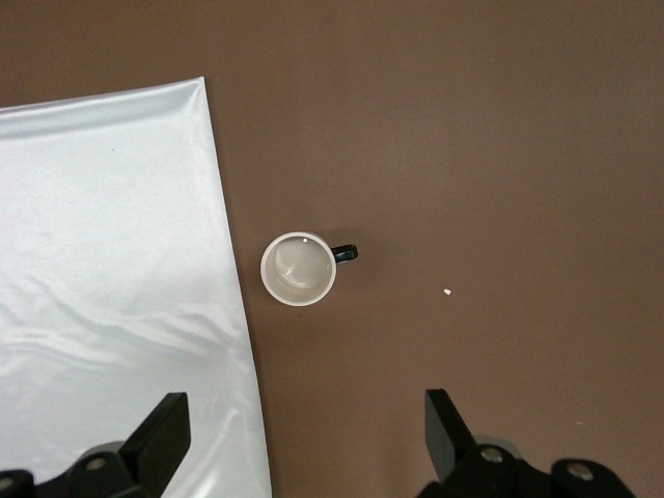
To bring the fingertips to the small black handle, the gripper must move 2.8 centimeters right, 1.3 centimeters up and 36.8 centimeters forward.
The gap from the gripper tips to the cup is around 43.3 centimeters.
